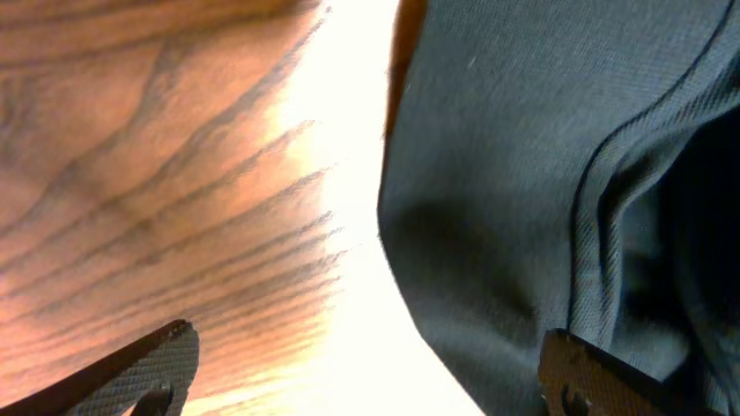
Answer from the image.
How much do the fingers need to go left or right to get in line with the black garment at column 567, row 90? I need it in centimeters. A rough figure will do. Answer: About 5 centimeters right.
How much reach is still needed along the approach axis to get level with the black garment at column 567, row 90? I need it in centimeters. A rough figure will do. Answer: Around 3 centimeters forward.
